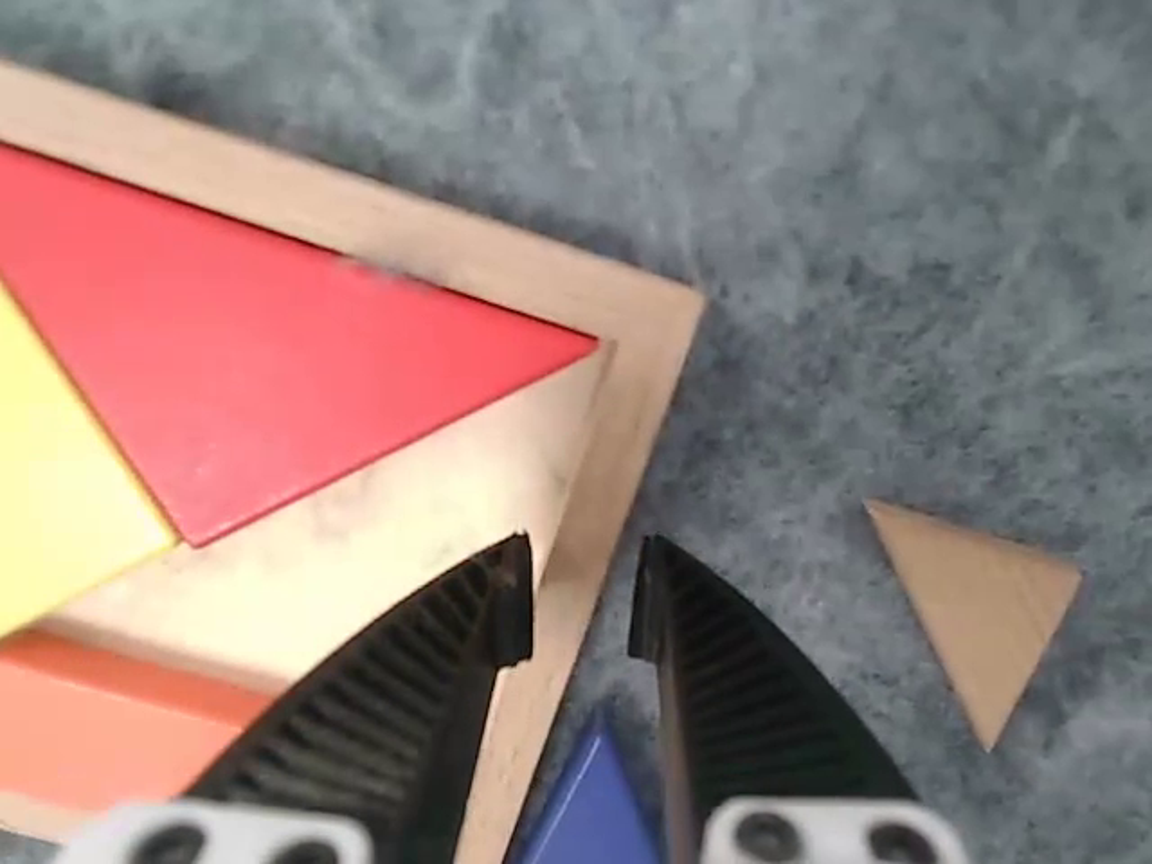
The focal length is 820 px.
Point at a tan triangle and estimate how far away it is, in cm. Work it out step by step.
Location: (981, 612)
Opposite edges: (924, 627), (1059, 560)
Size in pixels = sqrt((1059 - 924)^2 + (627 - 560)^2) = 151 px
True size: about 2.3 cm
Distance from the camera = focal length * true size / size in pixels = 820 * 2.3 / 151 = 12.5 cm
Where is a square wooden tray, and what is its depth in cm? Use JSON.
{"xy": [629, 414], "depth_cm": 12.1}
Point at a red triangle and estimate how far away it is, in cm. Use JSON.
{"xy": [269, 360], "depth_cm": 11.8}
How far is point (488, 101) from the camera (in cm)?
11.6
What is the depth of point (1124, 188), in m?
0.118
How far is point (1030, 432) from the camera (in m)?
0.129
